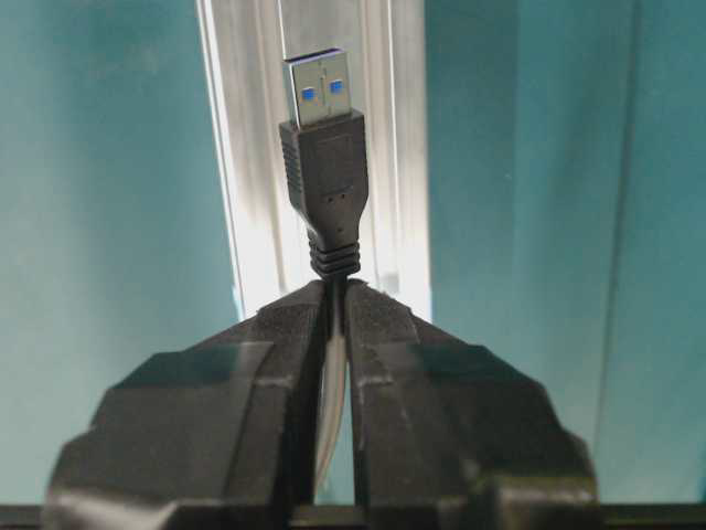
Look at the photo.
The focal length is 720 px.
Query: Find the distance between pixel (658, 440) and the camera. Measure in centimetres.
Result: About 32cm.
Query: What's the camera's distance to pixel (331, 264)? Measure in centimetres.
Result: About 14cm.
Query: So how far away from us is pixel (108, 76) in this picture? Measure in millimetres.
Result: About 206mm.
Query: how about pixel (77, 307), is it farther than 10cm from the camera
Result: Yep.
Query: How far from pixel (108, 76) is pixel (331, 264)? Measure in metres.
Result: About 0.11m.
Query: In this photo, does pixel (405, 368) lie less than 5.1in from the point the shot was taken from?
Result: Yep.
